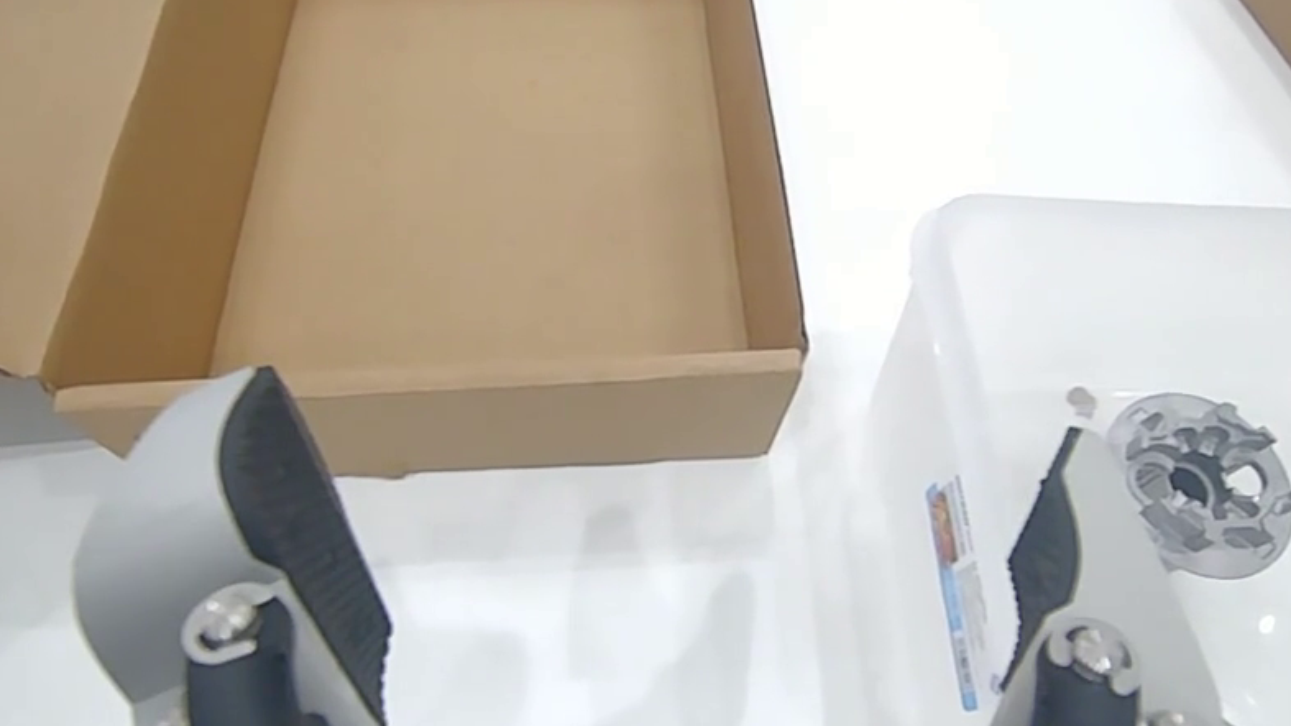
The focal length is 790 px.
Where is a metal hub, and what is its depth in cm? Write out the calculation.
Pixel: (1216, 500)
Opposite edges: (1172, 393), (1248, 573)
Span in the image = sqrt((1248 - 1172)**2 + (573 - 393)**2) = 195 px
Actual span ~ 5.7 cm
Distance = focal length * actual span / span in the image = 790 * 5.7 / 195 = 23.1 cm
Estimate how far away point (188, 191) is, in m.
0.29
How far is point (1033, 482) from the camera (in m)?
0.28
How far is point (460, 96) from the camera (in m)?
0.36
